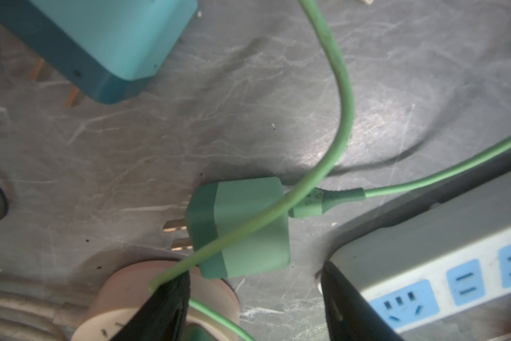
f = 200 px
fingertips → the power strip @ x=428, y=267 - 8.5 centimetres
